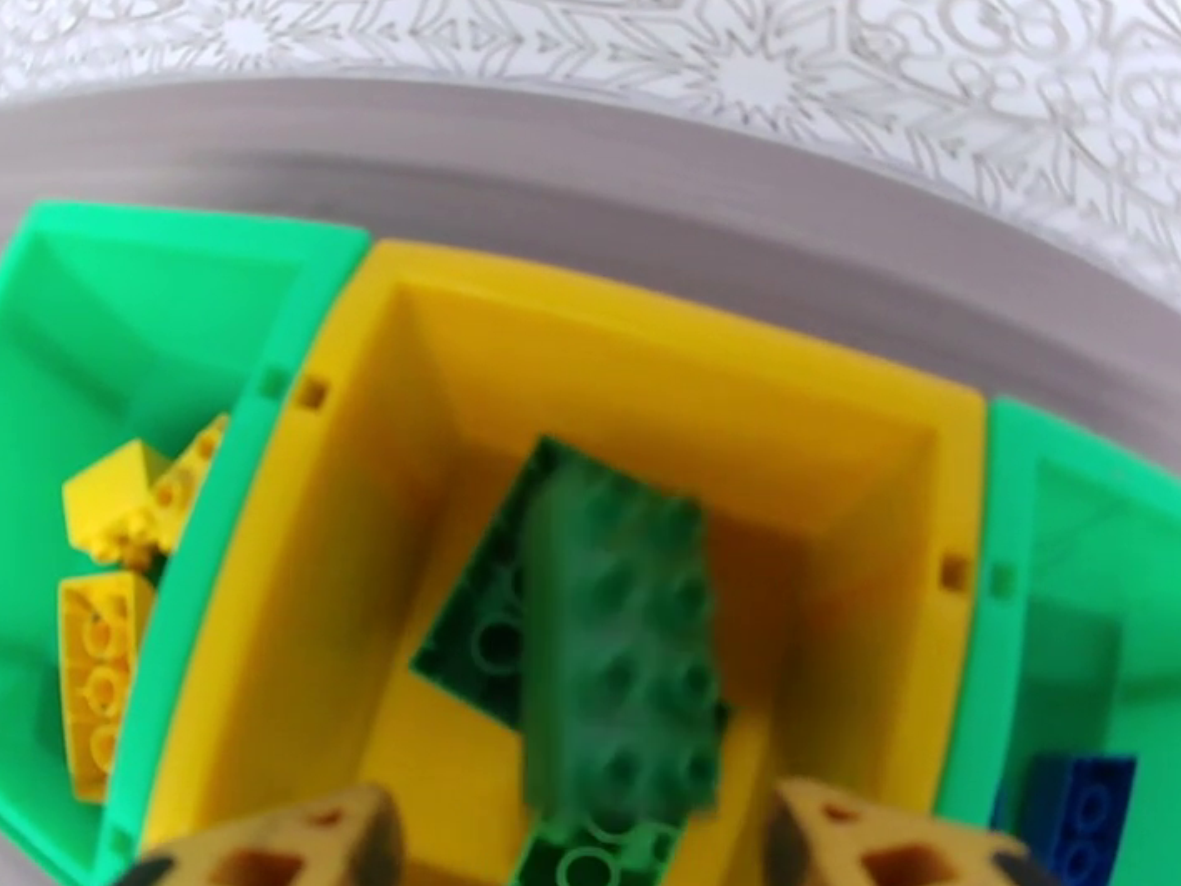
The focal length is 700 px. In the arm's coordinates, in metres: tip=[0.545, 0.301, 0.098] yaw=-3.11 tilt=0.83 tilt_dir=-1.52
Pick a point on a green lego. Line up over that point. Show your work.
Green lego: pixel (620, 693)
Spot straight below the gripper: (608, 780)
Error right in the picture ≈ 0.003 m
Error up in the picture ≈ 0.020 m
Picture right, in the arm's axes = (cos(yaw), sin(yaw)) = (cos(-3.11), sin(-3.11)) = (-1.000, -0.032)
Picture up, in the arm's axes = (-sin(yaw), cos(yaw)) = (0.032, -1.000)
Move = error right × picture right + error up × picture up = 0.003 × (-1.000, -0.032) + 0.020 × (0.032, -1.000) = (-0.002, -0.020) m
Target = tip + move = (0.545, 0.301) + (-0.002, -0.020) = (0.543, 0.281) m
Distance to move = √((-0.002)² + (-0.020)²) = 0.02010 m
Lined up before moving (within 0.02 m)? 0.02010 ≥ 0.02, so no
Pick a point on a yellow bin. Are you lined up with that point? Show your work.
Yellow bin: pixel (833, 460)
Spot straight below the gripper: (608, 780)
Error right in the picture ≈ 0.046 m
Error up in the picture ≈ 0.064 m
Picture right, in the arm's axes = (cos(yaw), sin(yaw)) = (cos(-3.11), sin(-3.11)) = (-1.000, -0.032)
Picture up, in the arm's axes = (-sin(yaw), cos(yaw)) = (0.032, -1.000)
Move = error right × picture right + error up × picture up = 0.046 × (-1.000, -0.032) + 0.064 × (0.032, -1.000) = (-0.044, -0.065) m
Target = tip + move = (0.545, 0.301) + (-0.044, -0.065) = (0.501, 0.236) m
Distance to move = √((-0.044)² + (-0.065)²) = 0.078 m
Lined up (within 0.02 m)? 0.078 ≥ 0.02, so no
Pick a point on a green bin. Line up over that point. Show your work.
Green bin: pixel (125, 323)
Spot straight below the gripper: (608, 780)
Error right in the picture ≈ -0.140 m
Error up in the picture ≈ 0.115 m
Picture right, in the arm's axes = (cos(yaw), sin(yaw)) = (cos(-3.11), sin(-3.11)) = (-1.000, -0.032)
Picture up, in the arm's axes = (-sin(yaw), cos(yaw)) = (0.032, -1.000)
Move = error right × picture right + error up × picture up = -0.140 × (-1.000, -0.032) + 0.115 × (0.032, -1.000) = (0.144, -0.111) m
Target = tip + move = (0.545, 0.301) + (0.144, -0.111) = (0.689, 0.190) m
Distance to move = √(0.144² + (-0.111)²) = 0.182 m
Lined up before moving (within 0.02 m)? 0.182 ≥ 0.02, so no
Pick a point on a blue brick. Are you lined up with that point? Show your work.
Blue brick: pixel (1078, 795)
Spot straight below the gripper: (608, 780)
Error right in the picture ≈ 0.129 m
Error up in the picture ≈ -0.021 m
Picture right, in the arm's axes = (cos(yaw), sin(yaw)) = (cos(-3.11), sin(-3.11)) = (-1.000, -0.032)
Picture up, in the arm's axes = (-sin(yaw), cos(yaw)) = (0.032, -1.000)
Move = error right × picture right + error up × picture up = 0.129 × (-1.000, -0.032) + (-0.021) × (0.032, -1.000) = (-0.130, 0.017) m
Target = tip + move = (0.545, 0.301) + (-0.130, 0.017) = (0.415, 0.318) m
Distance to move = √((-0.130)² + 0.017²) = 0.131 m
Lined up (within 0.02 m)? 0.131 ≥ 0.02, so no
